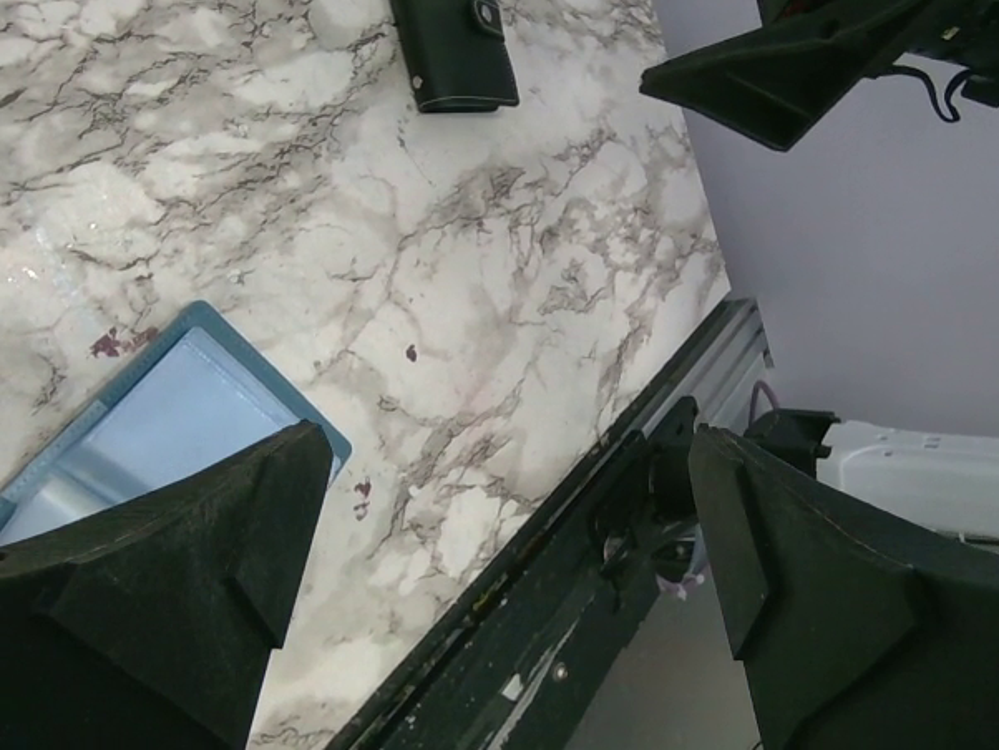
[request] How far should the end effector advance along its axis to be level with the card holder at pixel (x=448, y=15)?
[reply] Roughly 31.7 centimetres
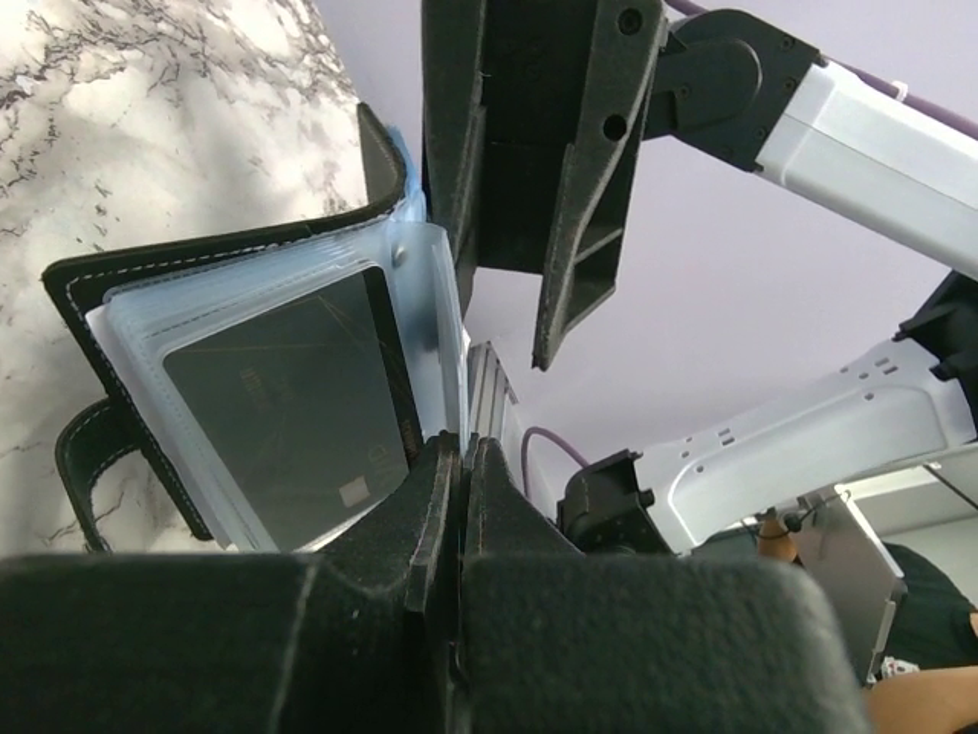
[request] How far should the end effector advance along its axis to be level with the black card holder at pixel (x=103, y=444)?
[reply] Roughly 2.0 centimetres
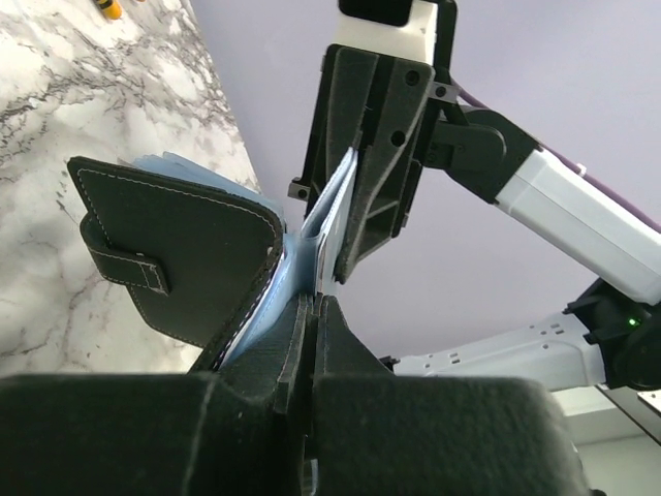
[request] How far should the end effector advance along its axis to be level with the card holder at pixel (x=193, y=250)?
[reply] Roughly 1.4 centimetres
